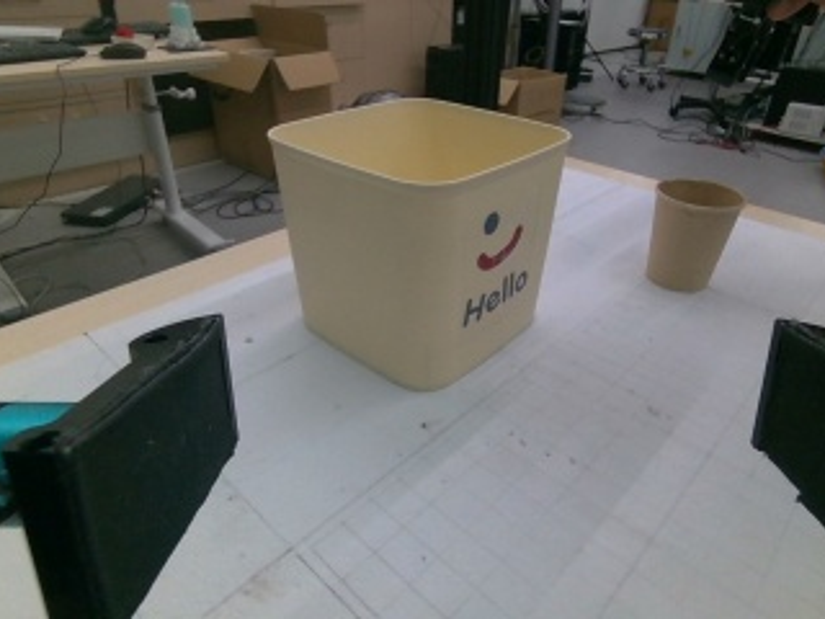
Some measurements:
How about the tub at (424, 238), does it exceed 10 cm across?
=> Yep
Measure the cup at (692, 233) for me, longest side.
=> I'd say 9.9 cm.
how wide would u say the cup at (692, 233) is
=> Something like 5.7 cm.
